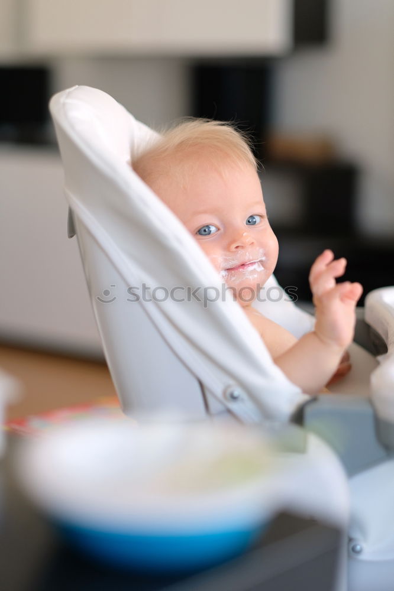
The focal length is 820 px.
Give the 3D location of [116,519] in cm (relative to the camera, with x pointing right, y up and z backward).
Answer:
(-5, -15, -56)

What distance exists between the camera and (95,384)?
282 centimetres

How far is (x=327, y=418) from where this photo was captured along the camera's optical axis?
0.86 metres

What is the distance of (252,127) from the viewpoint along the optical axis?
9.48 ft

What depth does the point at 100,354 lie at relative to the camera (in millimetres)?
3086

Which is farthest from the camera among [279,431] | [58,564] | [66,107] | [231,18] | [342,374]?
[231,18]

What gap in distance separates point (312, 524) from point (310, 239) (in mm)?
2015

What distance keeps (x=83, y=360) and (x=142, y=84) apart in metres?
1.18

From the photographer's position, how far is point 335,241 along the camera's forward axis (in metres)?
2.66

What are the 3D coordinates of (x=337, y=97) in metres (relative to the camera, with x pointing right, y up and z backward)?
(0.50, 0.71, -2.91)

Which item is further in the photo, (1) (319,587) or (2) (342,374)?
(2) (342,374)

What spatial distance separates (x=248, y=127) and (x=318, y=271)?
1.86 meters

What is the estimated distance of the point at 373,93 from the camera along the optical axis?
9.15 ft

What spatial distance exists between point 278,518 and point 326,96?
250 centimetres

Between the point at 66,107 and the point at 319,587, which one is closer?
the point at 319,587

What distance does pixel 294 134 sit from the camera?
304cm

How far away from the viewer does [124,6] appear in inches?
120

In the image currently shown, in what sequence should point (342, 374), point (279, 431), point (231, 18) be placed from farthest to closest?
point (231, 18) > point (342, 374) > point (279, 431)

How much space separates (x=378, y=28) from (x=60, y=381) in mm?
1620

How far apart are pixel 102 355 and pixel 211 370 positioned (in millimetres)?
2166

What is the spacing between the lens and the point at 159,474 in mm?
620

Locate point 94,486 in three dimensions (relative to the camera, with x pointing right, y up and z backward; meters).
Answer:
(-0.07, -0.14, -0.58)
